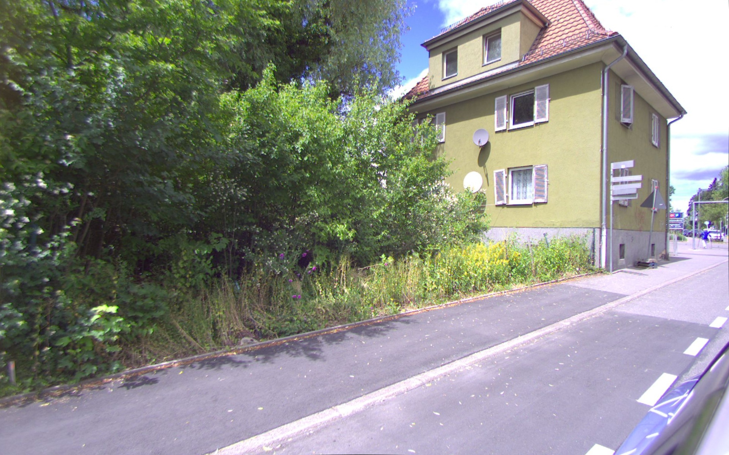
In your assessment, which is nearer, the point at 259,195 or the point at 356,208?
the point at 259,195

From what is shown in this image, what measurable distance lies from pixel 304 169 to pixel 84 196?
3.03 meters

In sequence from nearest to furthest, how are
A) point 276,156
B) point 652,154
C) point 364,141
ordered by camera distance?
1. point 276,156
2. point 364,141
3. point 652,154

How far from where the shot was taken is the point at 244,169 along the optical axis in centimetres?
604

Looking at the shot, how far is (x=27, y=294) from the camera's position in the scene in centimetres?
334

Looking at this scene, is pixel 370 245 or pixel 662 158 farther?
pixel 662 158

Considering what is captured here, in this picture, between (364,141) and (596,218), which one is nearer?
(364,141)

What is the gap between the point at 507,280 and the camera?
8.59 m

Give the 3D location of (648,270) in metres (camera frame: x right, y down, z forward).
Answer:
(9.65, 1.53, 12.60)

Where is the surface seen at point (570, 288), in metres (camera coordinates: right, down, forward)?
(4.89, 1.46, 8.75)

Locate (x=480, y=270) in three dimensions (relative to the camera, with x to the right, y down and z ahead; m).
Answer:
(2.57, 0.98, 8.02)

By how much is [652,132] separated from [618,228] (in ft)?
19.3

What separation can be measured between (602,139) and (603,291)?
5740mm

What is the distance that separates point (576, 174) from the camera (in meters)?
12.5

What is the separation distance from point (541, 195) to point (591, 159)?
1.87 m

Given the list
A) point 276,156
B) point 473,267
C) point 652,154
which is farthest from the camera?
point 652,154

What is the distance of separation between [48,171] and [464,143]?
1446 centimetres

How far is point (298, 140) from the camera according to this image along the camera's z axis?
6157mm

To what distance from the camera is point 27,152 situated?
3498mm

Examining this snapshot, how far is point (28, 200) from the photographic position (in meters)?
3.33

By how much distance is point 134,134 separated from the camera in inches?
147

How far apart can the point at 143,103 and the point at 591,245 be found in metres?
12.6

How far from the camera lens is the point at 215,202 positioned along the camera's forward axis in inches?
225
